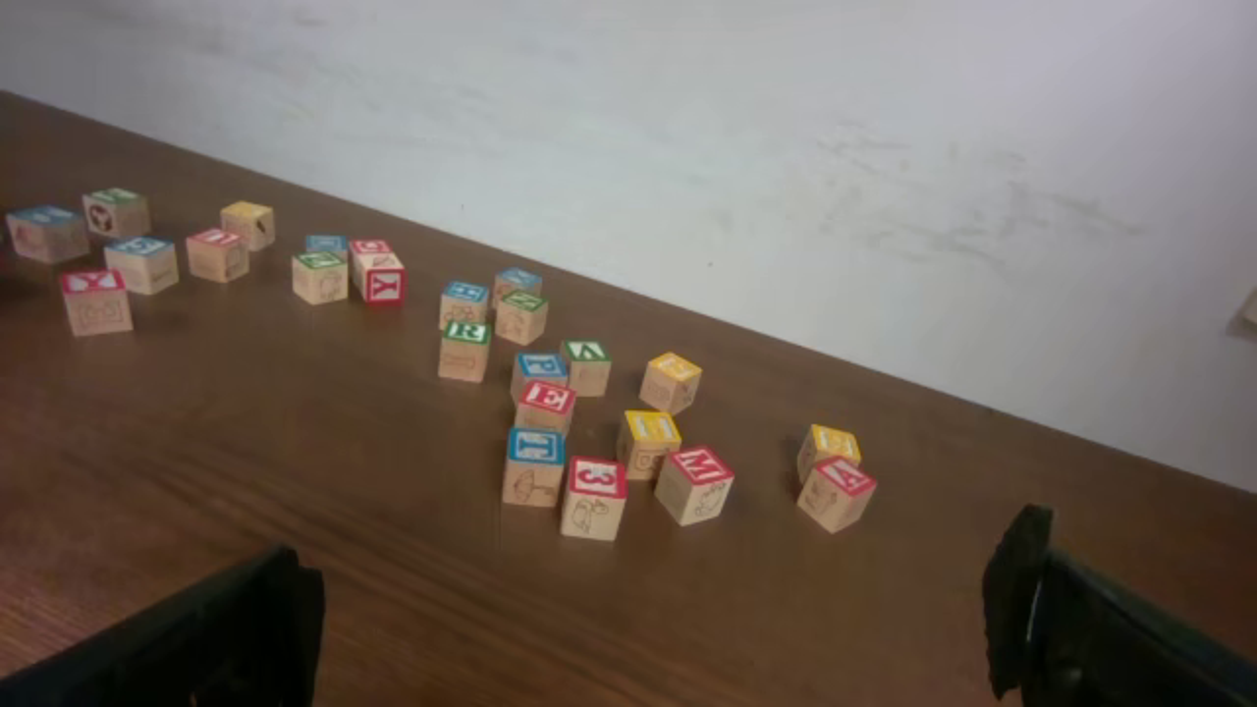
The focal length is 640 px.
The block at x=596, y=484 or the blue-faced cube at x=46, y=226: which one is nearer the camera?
The block, it seems.

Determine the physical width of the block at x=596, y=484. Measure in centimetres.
Around 3.0 centimetres, I'd say.

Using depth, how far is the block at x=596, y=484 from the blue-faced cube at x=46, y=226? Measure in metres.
About 0.445 metres.

